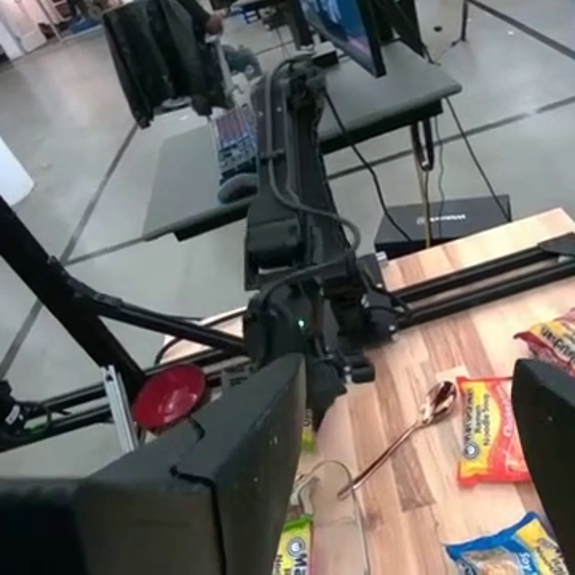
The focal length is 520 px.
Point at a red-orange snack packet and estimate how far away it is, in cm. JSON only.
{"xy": [492, 462], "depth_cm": 59.2}
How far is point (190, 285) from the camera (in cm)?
268.1
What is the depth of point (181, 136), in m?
1.676
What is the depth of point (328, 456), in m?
0.684
